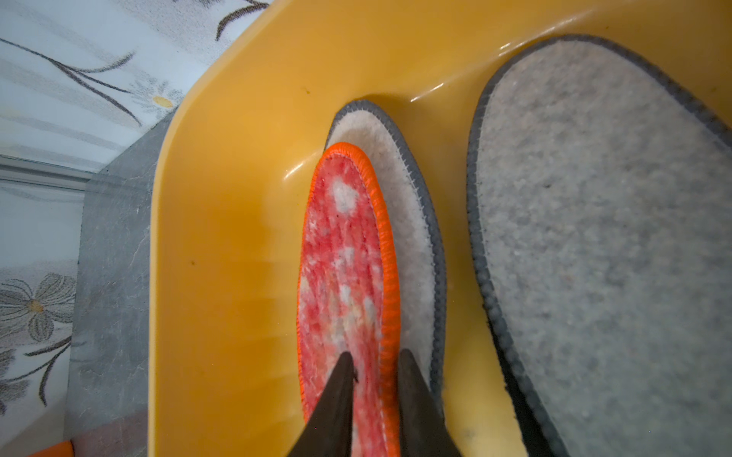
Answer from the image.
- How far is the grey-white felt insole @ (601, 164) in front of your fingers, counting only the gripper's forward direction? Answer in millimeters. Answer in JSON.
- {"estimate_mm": 23}
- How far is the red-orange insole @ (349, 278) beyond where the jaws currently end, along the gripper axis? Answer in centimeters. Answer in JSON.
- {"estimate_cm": 2.9}
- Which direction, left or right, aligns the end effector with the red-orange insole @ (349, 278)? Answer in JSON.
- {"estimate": "left"}
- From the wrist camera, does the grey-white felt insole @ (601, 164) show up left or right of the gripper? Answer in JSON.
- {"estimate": "right"}
